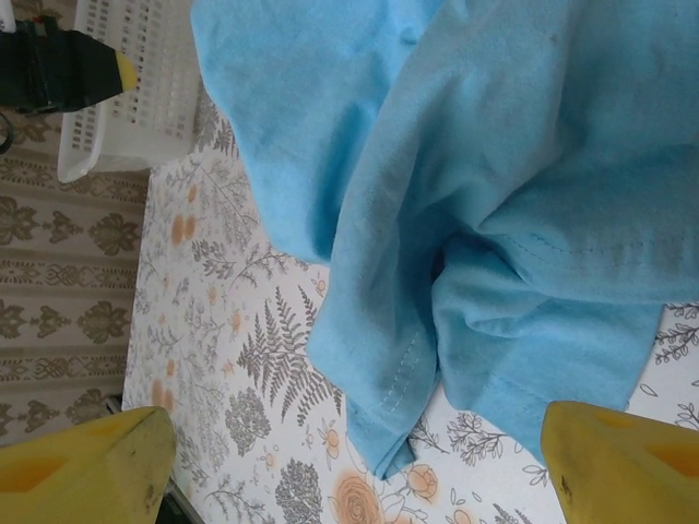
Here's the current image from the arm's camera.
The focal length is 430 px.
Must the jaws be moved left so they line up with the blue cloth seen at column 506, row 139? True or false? False.
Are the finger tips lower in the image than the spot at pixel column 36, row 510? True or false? False.
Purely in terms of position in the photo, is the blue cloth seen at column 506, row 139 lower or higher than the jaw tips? Higher.
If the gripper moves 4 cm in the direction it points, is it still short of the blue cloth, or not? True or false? True.
